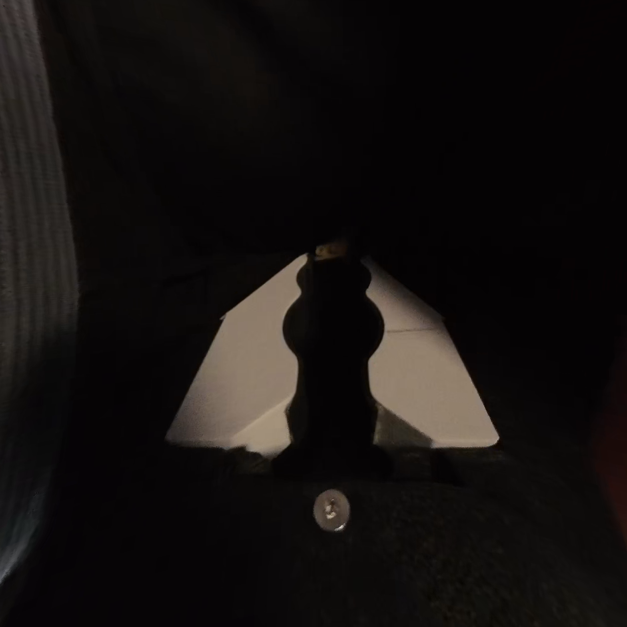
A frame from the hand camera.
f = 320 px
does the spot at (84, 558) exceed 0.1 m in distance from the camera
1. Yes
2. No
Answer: 2.
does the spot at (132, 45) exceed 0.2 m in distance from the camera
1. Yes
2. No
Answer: 2.
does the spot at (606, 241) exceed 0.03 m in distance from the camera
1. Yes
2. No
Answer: 1.
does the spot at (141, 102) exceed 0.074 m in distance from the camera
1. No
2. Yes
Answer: 2.
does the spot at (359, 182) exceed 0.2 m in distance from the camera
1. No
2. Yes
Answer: 1.
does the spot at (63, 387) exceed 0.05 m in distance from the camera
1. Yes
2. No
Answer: 1.
